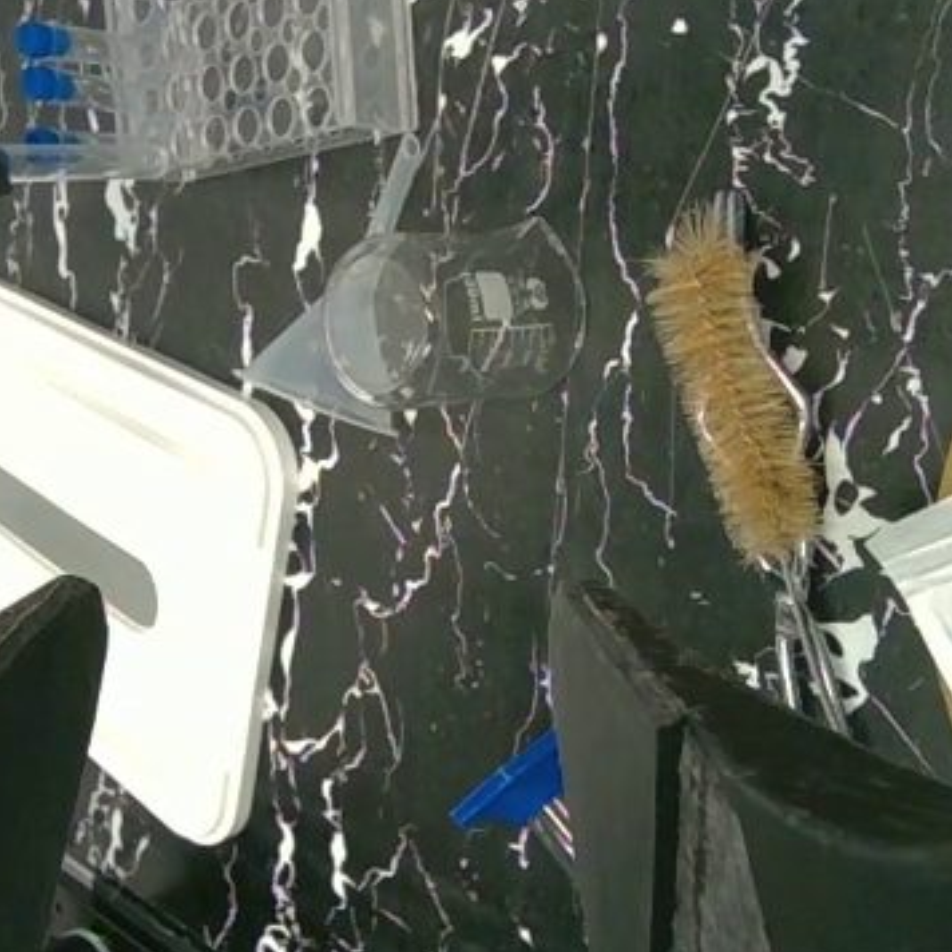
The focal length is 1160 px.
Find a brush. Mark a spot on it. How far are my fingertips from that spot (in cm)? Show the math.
Where the fingertips would meet: at (317, 604), depth ≈ 14.9 cm
Brush: at (742, 402), depth ≈ 30.7 cm
Forward = object depth − fingertip depth = 30.7 − 14.9 = 15.8 cm
Right of the fingertips ≈ 10.4 cm
Down from the fingertips ≈ -3.5 cm
Total distance = √(forward² + right² + down²) = √(15.8² + 10.4² + (-3.5)²) = 19.2 cm
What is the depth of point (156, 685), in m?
0.54
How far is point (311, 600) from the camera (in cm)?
48.2
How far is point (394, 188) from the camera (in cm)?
41.5
